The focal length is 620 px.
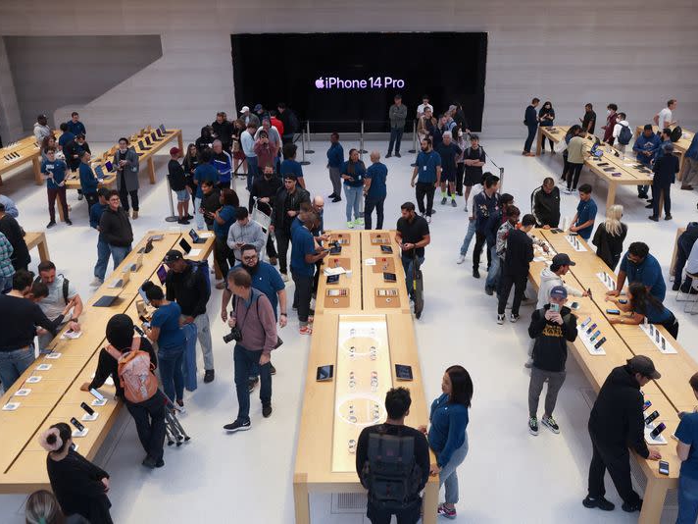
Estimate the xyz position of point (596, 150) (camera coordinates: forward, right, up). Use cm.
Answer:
(1270, 508, 228)

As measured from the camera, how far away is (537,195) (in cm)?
883

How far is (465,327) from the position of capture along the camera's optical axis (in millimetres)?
7701

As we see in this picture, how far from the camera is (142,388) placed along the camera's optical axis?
4.94 meters

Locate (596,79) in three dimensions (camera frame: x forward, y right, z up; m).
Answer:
(16.83, 6.73, 4.94)

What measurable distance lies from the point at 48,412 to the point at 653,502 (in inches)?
184

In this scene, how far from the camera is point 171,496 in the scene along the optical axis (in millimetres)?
5174

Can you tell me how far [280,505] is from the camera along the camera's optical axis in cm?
503

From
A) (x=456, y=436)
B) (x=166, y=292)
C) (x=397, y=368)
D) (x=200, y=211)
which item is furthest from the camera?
(x=200, y=211)

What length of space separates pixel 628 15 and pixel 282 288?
14.4 m

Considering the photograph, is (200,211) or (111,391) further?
(200,211)

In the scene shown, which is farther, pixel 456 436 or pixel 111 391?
pixel 111 391

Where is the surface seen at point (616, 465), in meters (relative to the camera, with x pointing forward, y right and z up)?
(4.67, 2.02, -1.53)

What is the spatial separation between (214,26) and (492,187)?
11.2m

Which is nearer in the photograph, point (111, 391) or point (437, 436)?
point (437, 436)

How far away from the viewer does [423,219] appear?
7.58 m

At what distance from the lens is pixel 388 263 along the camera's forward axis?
24.9 feet

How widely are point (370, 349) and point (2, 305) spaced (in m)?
3.24

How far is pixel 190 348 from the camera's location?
6.27 m

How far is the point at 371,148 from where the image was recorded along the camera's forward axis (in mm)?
16402

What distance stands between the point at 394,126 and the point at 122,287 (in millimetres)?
9689

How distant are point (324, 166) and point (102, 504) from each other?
11.4 m

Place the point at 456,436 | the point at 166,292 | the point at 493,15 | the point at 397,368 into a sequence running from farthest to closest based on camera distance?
the point at 493,15
the point at 166,292
the point at 397,368
the point at 456,436
